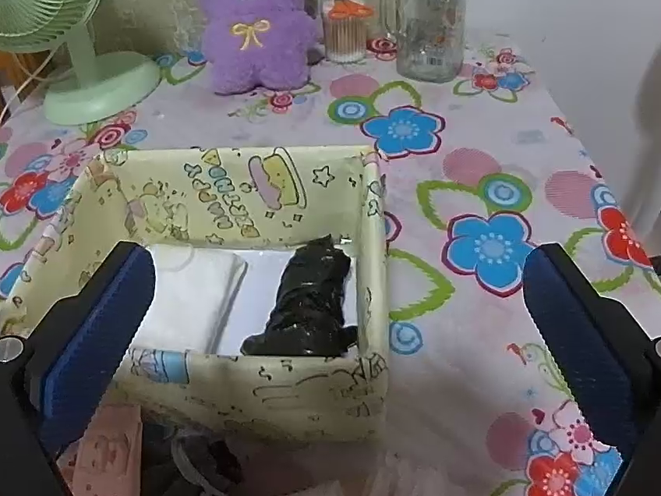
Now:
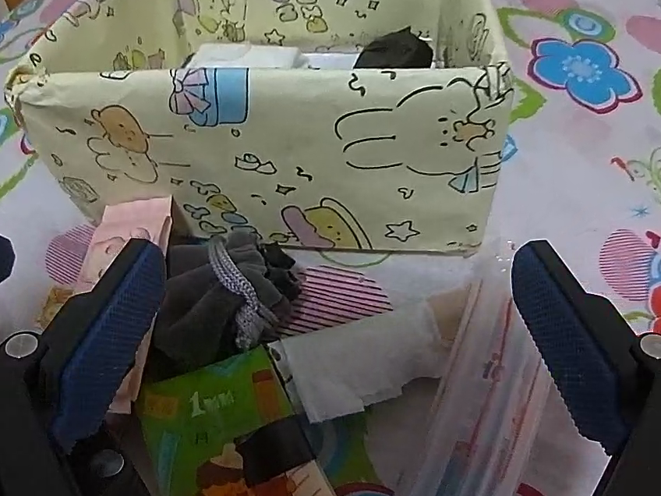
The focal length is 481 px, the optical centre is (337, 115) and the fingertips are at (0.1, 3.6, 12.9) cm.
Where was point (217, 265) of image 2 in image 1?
[179, 463]
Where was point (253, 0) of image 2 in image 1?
[193, 211]
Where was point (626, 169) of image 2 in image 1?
[520, 354]
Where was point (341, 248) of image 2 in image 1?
[274, 439]
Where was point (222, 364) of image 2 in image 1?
out of view
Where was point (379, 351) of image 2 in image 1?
out of view
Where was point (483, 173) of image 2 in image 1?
[371, 407]
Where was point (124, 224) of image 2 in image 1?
[107, 426]
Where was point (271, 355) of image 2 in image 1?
out of view
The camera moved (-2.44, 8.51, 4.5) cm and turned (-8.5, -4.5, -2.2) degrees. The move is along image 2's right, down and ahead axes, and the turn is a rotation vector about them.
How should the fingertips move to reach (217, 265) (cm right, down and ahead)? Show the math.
In image 1: (179, 463)
Lens distortion: too large to triangulate
Estimated depth ≈ 16.4 cm
Right of the camera ≈ -4.3 cm
Down from the camera ≈ 5.4 cm
Offset = (right, down, depth) − fingertips = (-4.3, 5.4, 16.4) − (0.1, 3.6, 12.9) = (-4.4, 1.8, 3.5) cm
Would closing now pinch that exact spot? no
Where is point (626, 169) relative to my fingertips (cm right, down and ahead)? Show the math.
In image 1: (520, 354)
Lens distortion: too large to triangulate
Estimated depth ≈ 22.3 cm
Right of the camera ≈ 15.5 cm
Down from the camera ≈ 2.9 cm
Offset = (right, down, depth) − fingertips = (15.5, 2.9, 22.3) − (0.1, 3.6, 12.9) = (15.4, -0.7, 9.4) cm
Would closing now pinch that exact spot? no
